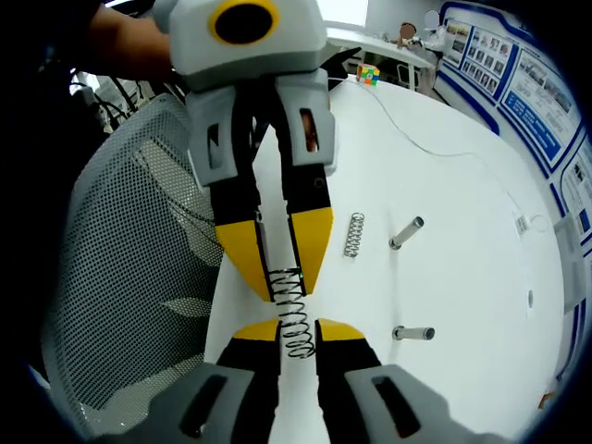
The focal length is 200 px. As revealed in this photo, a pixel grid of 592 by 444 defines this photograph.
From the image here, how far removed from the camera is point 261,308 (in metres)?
0.182

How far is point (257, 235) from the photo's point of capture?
9.6cm

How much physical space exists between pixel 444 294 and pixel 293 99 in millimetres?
257

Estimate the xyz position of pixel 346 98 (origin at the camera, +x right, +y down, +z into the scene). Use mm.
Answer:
(112, -310, 380)

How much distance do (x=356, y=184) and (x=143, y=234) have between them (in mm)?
265

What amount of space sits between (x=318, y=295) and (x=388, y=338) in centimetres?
9.0

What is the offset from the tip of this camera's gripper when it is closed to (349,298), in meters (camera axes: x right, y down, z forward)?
(0.047, 0.010, 0.062)

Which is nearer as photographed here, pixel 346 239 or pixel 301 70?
pixel 301 70

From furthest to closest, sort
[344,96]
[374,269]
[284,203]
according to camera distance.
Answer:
1. [344,96]
2. [284,203]
3. [374,269]

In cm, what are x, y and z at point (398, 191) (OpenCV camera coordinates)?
(14.2, -5.3, 25.1)

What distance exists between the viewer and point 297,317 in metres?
0.179

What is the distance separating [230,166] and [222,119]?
0.091 feet

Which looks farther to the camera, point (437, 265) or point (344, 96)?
point (344, 96)

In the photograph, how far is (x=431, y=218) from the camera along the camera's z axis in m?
0.232

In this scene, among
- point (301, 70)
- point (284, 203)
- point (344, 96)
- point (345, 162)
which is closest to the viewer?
point (301, 70)

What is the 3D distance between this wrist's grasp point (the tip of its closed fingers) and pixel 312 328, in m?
0.062

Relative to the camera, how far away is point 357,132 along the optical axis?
0.311 metres

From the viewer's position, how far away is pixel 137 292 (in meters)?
0.139

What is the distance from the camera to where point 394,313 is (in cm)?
17.9

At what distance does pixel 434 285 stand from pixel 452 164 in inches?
10.69

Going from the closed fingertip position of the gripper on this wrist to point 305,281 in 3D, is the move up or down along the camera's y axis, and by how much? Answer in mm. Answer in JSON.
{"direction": "up", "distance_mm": 34}

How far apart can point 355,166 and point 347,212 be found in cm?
8.5

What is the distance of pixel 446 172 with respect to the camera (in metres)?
0.278

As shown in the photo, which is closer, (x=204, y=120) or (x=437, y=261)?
(x=204, y=120)

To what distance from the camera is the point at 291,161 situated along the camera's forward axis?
0.304 feet

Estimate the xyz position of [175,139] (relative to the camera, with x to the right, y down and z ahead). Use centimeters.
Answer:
(-13.2, -9.6, 16.2)

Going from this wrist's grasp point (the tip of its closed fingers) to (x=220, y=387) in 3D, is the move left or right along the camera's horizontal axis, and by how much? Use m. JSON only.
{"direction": "left", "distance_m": 0.030}
